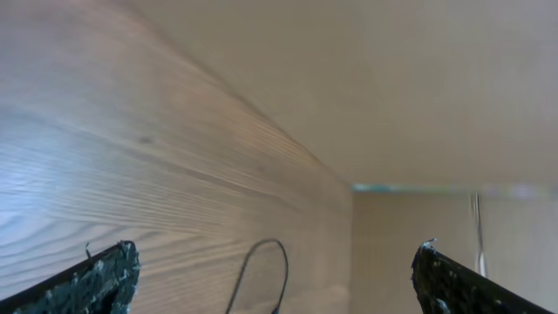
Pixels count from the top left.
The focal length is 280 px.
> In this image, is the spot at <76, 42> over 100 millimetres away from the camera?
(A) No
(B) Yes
B
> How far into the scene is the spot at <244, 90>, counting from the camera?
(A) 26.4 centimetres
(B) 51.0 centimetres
B
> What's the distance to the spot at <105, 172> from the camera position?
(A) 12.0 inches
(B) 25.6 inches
A
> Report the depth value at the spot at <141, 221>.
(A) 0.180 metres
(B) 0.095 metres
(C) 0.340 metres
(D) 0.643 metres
C
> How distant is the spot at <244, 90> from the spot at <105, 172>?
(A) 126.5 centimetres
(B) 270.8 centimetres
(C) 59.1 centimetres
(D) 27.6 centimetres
D
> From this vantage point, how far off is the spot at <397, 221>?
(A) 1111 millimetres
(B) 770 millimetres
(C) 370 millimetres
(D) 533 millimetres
A
